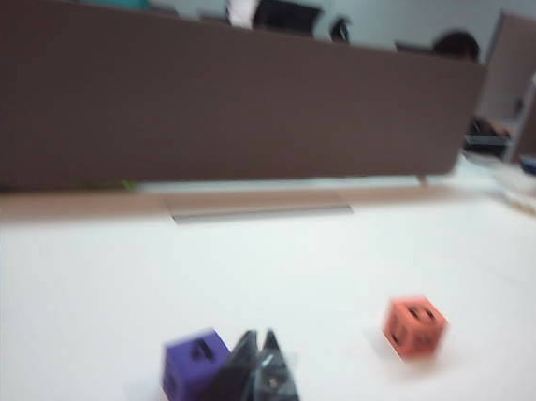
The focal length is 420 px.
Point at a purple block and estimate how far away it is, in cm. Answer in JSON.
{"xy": [195, 359], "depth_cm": 38.9}
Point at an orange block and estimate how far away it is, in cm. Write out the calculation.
Location: (415, 325)
Opposite edges: (382, 330), (446, 324)
Size in the image = sqrt((446 - 382)^2 + (330 - 324)^2) = 64 px
Actual size: about 7.8 cm
Depth = focal length * actual size / size in the image = 420 * 7.8 / 64 = 51.2 cm
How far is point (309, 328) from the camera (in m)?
0.53
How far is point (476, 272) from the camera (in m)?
0.73
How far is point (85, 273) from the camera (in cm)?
55.6
